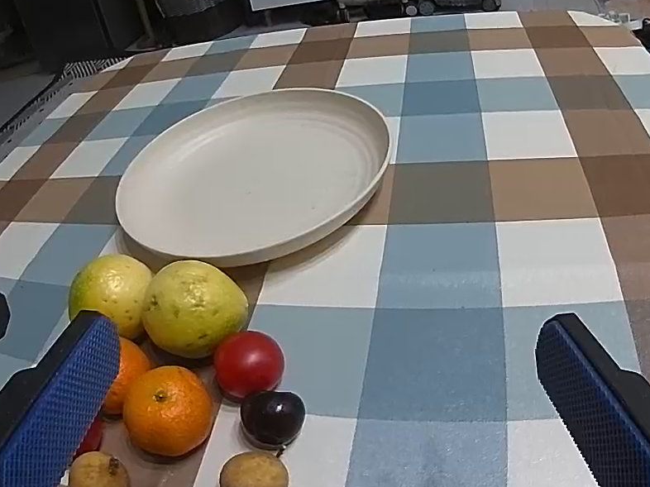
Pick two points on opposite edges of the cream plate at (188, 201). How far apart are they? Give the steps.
Physical span ≈ 19.3 cm
Edges: (115, 205), (389, 153)
Span in pixels = √((389 - 115)² + (205 - 153)²) = 279 px
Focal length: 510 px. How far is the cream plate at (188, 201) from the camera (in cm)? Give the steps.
Distance from the camera = focal length × physical span / span in pixels = 510 × 19.3 / 279 = 35.3 cm
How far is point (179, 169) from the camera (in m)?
0.393
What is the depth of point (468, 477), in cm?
17.4
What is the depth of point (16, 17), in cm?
245.0
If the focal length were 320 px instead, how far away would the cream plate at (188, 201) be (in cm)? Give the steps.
Distance from the camera = focal length × physical span / span in pixels = 320 × 19.3 / 279 = 22.1 cm
